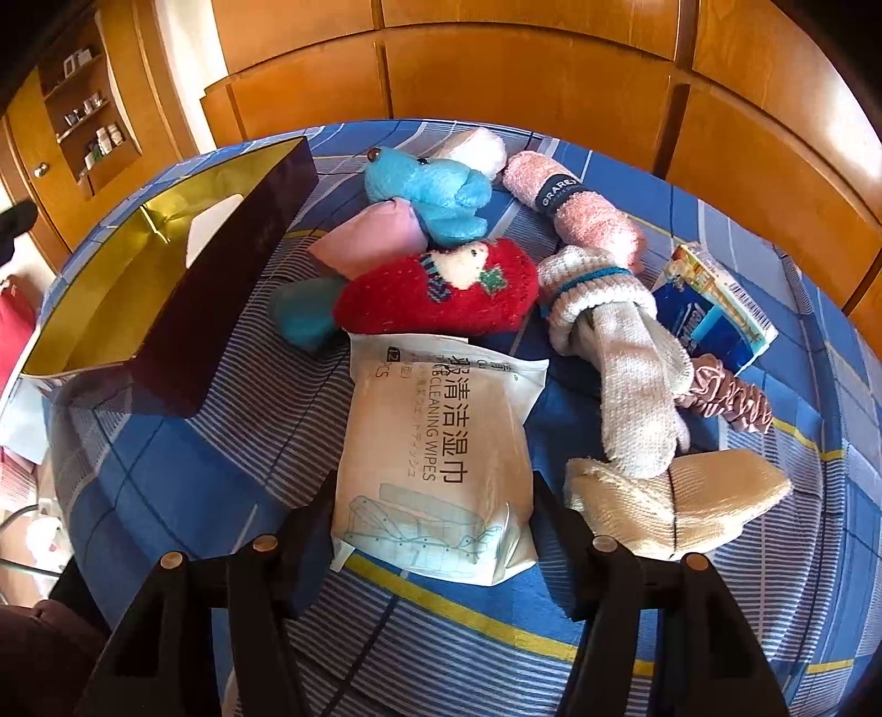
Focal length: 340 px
### How wide should I open the fingers to get around the tissue packet near (436, 471) (millimeters)?
62

### The tissue packet near (436, 471) or the teal plush near (301, 307), which one's closer?
tissue packet

### How far apart, point to point, are the teal plush near (301, 307) and the red knitted toy near (476, 289) (millimeters)?
85

